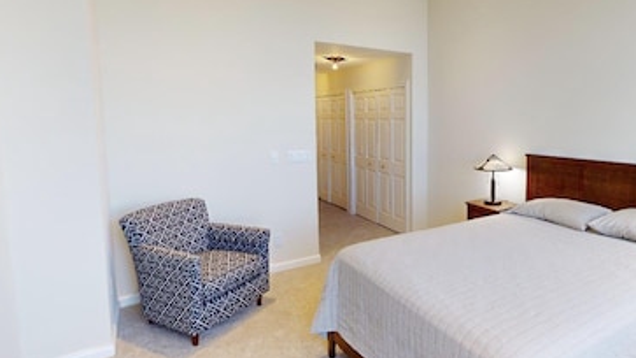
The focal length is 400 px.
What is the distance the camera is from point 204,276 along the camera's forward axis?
310 centimetres

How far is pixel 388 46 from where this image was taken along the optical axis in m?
4.48

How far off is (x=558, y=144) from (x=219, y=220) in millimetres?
3151

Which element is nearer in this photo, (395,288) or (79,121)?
(395,288)

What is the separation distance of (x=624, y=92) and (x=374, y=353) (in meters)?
2.54

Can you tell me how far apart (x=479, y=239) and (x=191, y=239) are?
2.27 m

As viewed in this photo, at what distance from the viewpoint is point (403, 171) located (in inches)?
200

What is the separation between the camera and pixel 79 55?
8.92ft

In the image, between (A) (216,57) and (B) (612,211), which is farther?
(A) (216,57)

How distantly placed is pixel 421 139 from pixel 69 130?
3.45 meters

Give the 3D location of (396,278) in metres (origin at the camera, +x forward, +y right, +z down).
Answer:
(2.10, 0.44, 0.51)

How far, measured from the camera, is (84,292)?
296cm

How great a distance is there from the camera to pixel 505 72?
11.9ft

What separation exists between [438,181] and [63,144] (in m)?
3.56

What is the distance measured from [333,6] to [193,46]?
143cm

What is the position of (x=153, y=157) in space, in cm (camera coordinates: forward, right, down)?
(375, -129, -21)

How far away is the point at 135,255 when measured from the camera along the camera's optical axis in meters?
3.26

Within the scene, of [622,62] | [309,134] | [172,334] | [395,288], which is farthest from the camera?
[309,134]

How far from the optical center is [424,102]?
4.78 meters

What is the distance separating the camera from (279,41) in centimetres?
397

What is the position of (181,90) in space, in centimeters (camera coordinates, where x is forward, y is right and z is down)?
(373, -109, -78)

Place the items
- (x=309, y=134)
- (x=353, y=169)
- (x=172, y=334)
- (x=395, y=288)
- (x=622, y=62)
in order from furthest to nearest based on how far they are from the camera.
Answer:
1. (x=353, y=169)
2. (x=309, y=134)
3. (x=172, y=334)
4. (x=622, y=62)
5. (x=395, y=288)

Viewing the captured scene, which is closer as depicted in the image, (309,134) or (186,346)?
(186,346)
